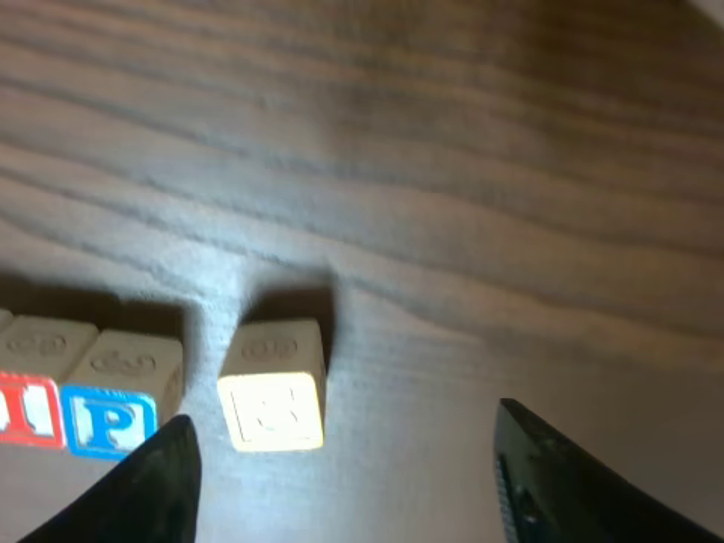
Operator: Is the surface at 211,374 more than 40 centimeters from where the picture was taken?
Robot: nope
Operator: Is the surface at 343,401 more than 7.8 centimeters from where the picture was taken?
Robot: yep
Operator: Is the surface at 391,245 more than 30 centimeters from where the picture was taken?
Robot: nope
Operator: Is the surface at 462,139 more than 30 centimeters from where the picture was taken?
Robot: nope
Operator: Is the surface at 671,266 more than 25 centimeters from where the picture was taken?
Robot: nope
Operator: Is the surface at 109,138 more than 20 centimeters from where the picture was taken?
Robot: nope
Operator: How far does the camera sit from the surface at 222,395? In centimeters, please.
Robot: 14.7
